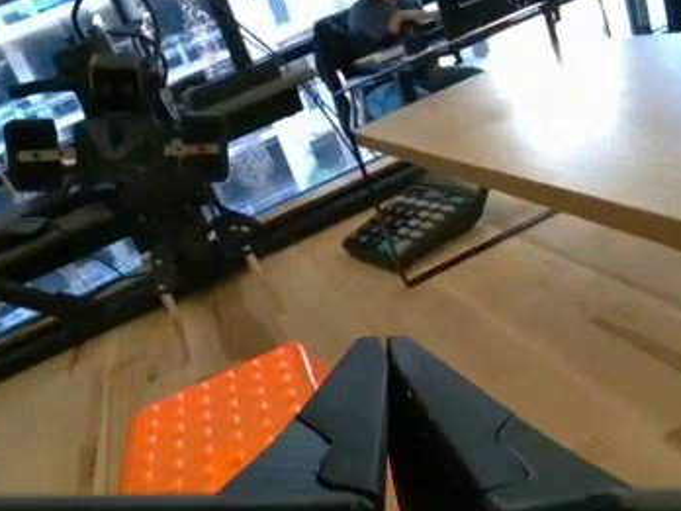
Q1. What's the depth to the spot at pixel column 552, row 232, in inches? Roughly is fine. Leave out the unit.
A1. 22

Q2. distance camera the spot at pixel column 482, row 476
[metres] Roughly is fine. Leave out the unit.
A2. 0.06

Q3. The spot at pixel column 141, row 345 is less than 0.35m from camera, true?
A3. No.

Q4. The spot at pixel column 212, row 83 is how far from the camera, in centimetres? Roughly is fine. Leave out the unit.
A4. 115

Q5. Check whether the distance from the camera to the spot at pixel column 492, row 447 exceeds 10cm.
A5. No.

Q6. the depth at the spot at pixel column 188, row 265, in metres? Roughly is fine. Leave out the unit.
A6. 0.74

